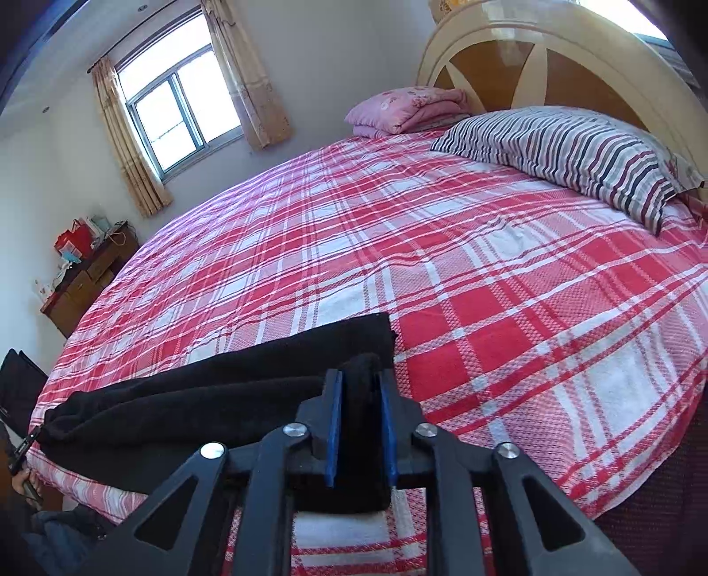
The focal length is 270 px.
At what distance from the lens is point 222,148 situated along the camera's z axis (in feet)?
6.118

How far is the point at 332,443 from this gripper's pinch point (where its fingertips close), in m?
0.058

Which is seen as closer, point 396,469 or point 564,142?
point 396,469

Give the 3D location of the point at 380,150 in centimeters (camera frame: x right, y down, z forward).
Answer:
(7.5, -46.9, 74.7)

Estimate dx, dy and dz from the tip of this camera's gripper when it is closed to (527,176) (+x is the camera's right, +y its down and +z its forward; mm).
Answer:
(271, -239, 210)

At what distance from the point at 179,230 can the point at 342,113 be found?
1.696 meters

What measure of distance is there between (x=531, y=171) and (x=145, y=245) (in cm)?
158.4

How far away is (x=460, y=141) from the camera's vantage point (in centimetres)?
51.9

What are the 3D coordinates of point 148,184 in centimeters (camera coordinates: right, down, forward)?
(-189.0, -108.4, 178.0)

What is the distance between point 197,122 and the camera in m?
1.704

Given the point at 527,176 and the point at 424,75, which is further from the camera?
the point at 424,75

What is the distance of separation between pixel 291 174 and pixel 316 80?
5.072 ft

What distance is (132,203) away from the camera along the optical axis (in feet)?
6.177

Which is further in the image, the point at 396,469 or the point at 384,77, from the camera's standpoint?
the point at 384,77

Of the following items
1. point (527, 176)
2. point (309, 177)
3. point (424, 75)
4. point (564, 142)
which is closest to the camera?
point (564, 142)

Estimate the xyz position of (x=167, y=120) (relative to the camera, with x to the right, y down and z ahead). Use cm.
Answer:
(-171.3, -166.5, 161.0)

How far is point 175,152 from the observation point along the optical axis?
5.989 ft

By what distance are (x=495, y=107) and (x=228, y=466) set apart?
1118 millimetres

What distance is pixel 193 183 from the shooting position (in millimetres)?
1983

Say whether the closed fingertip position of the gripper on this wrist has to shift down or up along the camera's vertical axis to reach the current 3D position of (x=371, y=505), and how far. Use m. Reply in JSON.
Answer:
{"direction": "down", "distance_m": 0.053}

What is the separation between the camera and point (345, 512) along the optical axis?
100 mm

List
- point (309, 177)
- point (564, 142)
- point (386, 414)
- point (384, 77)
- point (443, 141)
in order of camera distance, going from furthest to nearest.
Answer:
1. point (384, 77)
2. point (309, 177)
3. point (443, 141)
4. point (564, 142)
5. point (386, 414)

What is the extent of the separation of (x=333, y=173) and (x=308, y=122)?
167.9 cm

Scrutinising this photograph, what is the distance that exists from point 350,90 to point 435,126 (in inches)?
52.61

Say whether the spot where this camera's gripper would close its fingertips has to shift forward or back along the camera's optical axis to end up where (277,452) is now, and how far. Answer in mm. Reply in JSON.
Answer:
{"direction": "back", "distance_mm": 65}

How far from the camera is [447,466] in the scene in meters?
0.059

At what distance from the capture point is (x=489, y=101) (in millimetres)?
706
